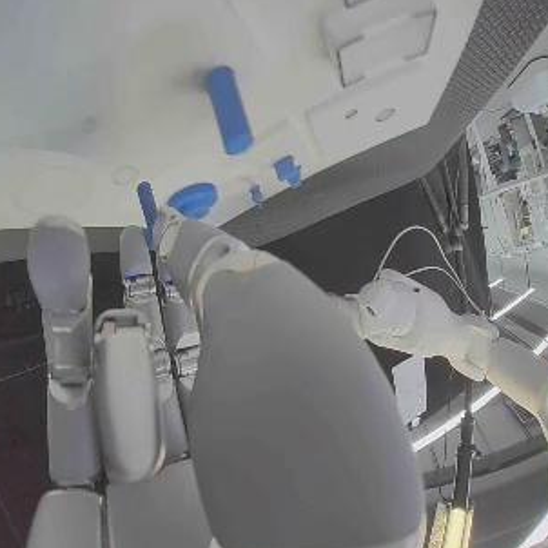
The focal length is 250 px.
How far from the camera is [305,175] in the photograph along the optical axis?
35.3 cm

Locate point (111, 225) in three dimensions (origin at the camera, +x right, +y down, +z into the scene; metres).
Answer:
(-0.184, -0.049, 0.240)

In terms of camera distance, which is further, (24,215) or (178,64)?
(24,215)

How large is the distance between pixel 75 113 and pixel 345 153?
0.313m

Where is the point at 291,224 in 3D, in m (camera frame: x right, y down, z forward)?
(0.049, -0.111, 0.685)

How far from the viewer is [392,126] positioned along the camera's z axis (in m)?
0.279

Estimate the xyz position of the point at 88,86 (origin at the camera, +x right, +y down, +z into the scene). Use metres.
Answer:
(-0.090, -0.082, 0.089)

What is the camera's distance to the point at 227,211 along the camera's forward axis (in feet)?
1.246

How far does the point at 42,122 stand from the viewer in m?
0.086

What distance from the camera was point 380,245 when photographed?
78.2cm

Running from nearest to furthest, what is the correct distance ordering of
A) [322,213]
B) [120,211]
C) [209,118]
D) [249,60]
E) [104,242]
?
[249,60] → [209,118] → [120,211] → [104,242] → [322,213]

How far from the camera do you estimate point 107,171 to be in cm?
15.8

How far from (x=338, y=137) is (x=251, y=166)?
0.335 ft

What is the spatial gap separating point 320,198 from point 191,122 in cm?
40.3

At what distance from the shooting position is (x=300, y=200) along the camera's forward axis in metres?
0.486

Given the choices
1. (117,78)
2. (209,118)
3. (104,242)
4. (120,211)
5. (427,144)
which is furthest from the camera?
(427,144)

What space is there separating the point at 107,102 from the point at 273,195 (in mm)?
300

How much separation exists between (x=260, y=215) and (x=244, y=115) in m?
0.365

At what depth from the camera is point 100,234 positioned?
0.813 ft

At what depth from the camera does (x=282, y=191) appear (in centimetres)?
39.4

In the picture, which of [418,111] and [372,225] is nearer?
[418,111]

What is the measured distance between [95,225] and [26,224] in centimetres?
8.1
